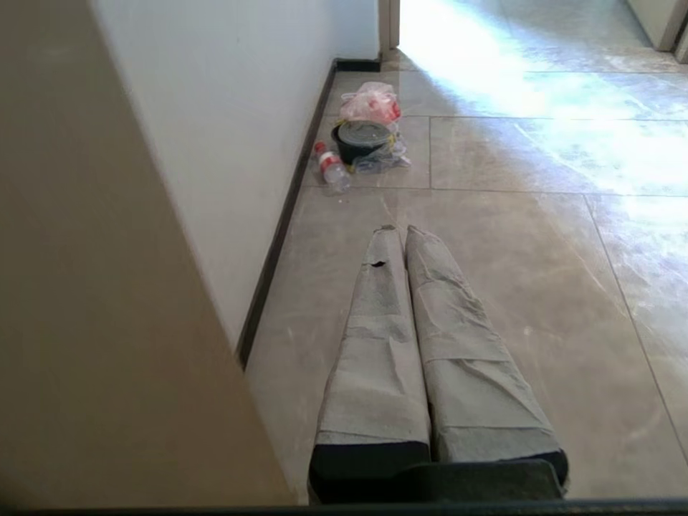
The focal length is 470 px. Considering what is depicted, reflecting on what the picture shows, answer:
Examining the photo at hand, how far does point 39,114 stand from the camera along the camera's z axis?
18.7cm

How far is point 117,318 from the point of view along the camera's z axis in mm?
243

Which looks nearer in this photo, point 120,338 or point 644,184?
point 120,338

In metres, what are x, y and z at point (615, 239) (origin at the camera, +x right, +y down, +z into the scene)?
(0.649, -0.045, 1.088)

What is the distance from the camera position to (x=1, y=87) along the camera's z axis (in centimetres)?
17.0

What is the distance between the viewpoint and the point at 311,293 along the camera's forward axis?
1024 mm

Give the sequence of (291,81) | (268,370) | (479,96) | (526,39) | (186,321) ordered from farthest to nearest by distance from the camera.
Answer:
(526,39) > (479,96) > (291,81) > (268,370) > (186,321)

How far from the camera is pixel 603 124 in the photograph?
4.823 feet

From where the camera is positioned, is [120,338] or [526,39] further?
[526,39]

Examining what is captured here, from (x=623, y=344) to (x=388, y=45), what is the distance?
1.516 meters

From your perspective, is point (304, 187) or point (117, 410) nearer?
point (117, 410)

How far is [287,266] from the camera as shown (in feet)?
3.585

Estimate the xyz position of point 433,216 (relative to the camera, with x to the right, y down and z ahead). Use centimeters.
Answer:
(23.1, -10.7, 119.0)

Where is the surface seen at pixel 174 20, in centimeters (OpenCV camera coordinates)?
(-21.8, -30.6, 61.1)

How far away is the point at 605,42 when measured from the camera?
1.956 m

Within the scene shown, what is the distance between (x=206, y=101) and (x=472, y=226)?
0.702 m

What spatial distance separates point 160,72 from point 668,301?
102.4cm

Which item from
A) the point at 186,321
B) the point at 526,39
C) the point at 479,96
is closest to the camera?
the point at 186,321

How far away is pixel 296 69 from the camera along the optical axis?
125.2 cm

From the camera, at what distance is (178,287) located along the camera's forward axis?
0.312 metres

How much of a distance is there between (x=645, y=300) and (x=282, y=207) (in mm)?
846

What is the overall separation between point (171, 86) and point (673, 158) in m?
1.371

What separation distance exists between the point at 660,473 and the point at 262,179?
0.895 metres
